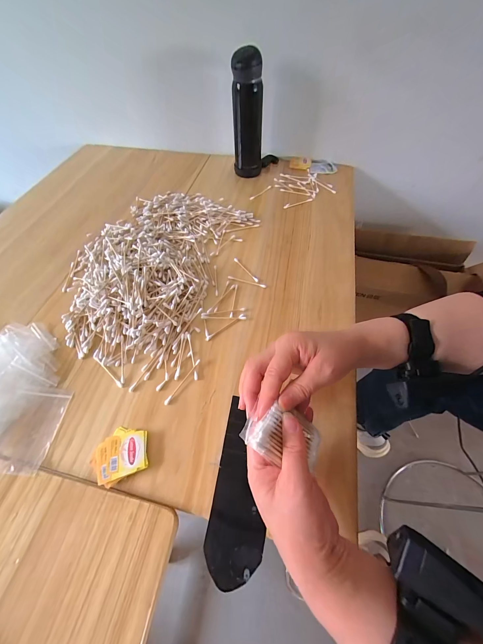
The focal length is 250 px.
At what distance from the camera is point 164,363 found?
36.4 cm

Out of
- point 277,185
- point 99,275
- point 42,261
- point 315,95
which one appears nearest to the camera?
point 99,275

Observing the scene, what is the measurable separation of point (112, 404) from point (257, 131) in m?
0.720

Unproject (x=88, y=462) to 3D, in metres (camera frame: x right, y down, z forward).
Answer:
(-0.180, 0.166, 0.299)

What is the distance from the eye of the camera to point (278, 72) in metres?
0.539

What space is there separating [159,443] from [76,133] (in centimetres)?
125.3

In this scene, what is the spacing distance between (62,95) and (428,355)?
4.221ft

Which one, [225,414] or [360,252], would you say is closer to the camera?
[225,414]

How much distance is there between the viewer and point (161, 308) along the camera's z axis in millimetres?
396

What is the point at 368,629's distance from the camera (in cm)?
17.7

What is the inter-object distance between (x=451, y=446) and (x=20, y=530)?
994 mm

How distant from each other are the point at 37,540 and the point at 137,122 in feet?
3.692

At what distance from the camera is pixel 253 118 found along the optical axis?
24.31 inches

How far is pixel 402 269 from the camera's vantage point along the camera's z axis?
69.2 centimetres

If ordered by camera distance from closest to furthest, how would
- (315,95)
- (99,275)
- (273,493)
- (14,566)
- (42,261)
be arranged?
(273,493)
(14,566)
(99,275)
(42,261)
(315,95)

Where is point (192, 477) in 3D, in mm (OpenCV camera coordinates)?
(-55, 177, 290)

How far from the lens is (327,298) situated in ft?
1.360

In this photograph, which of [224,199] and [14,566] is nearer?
[14,566]

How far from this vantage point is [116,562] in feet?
0.809

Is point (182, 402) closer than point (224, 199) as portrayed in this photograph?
Yes

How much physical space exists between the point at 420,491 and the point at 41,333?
38.20 inches

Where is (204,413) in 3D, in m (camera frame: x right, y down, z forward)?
(-0.048, 0.117, 0.327)

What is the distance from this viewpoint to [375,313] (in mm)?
739
